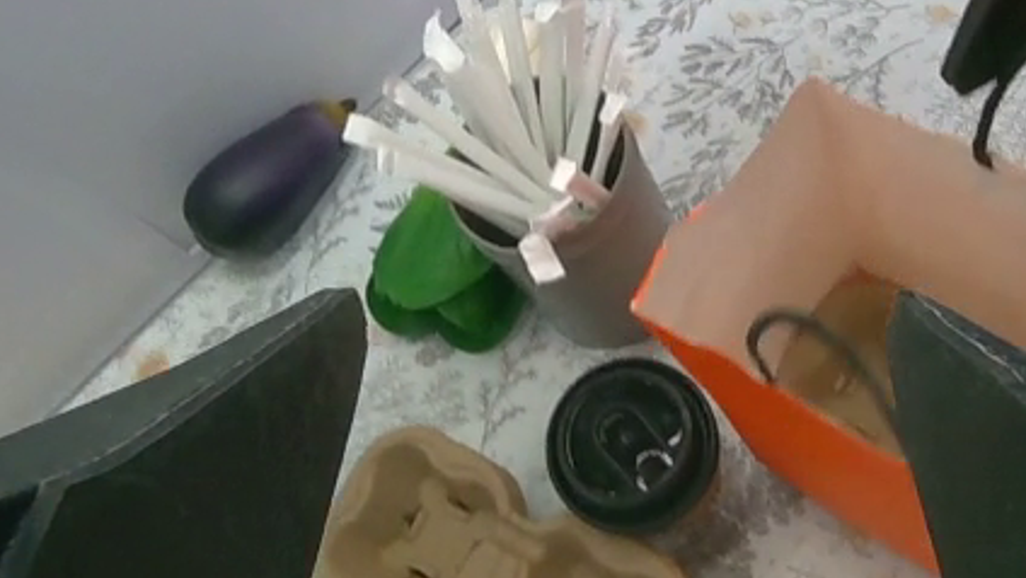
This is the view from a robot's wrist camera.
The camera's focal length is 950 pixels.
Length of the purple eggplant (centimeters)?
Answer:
15.2 cm.
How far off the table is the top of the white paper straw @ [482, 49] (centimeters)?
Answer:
19.4 cm.
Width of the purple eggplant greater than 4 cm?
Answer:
Yes.
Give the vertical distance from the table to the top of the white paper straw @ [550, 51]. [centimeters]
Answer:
21.6 cm.
